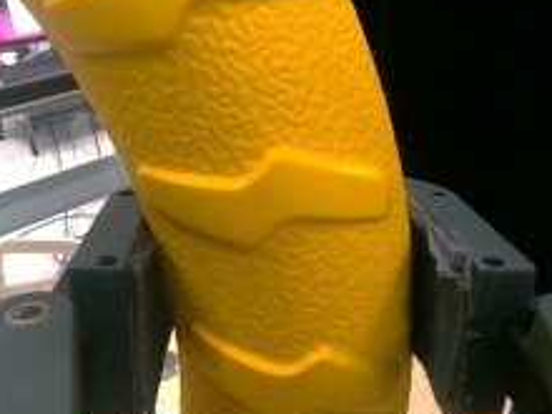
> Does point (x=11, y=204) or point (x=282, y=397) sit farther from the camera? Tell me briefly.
Of point (x=11, y=204) and point (x=282, y=397), the one farther from the camera is point (x=11, y=204).
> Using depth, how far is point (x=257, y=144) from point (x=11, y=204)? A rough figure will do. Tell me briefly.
The distance of point (x=257, y=144) from point (x=11, y=204) is about 189 cm.
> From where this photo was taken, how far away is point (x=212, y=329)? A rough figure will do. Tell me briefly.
Point (x=212, y=329) appears at a camera distance of 8 cm.
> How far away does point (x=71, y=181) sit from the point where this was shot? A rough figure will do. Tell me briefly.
From where the picture was taken, point (x=71, y=181) is about 187 cm away.
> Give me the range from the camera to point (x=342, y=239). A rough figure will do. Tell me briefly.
The distance from the camera to point (x=342, y=239) is 8 cm.
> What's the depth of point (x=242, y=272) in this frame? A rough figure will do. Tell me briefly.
Point (x=242, y=272) has a depth from the camera of 8 cm.
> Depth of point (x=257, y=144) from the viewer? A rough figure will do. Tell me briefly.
The z-distance from the camera to point (x=257, y=144) is 7 cm.
